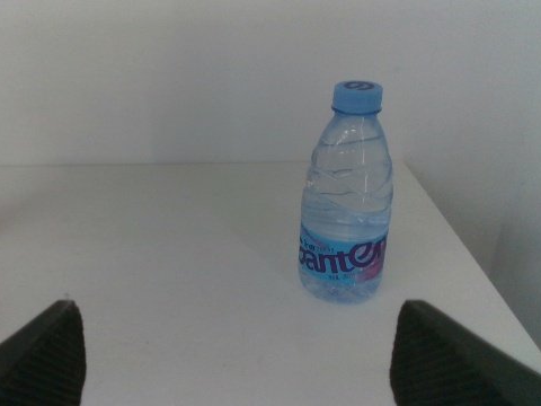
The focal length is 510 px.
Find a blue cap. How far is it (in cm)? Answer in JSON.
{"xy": [358, 95], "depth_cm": 33.6}
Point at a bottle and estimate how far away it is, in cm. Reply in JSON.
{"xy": [348, 187], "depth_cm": 36.0}
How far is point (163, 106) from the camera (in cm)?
60.9
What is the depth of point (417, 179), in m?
0.650
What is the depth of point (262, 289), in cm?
41.8
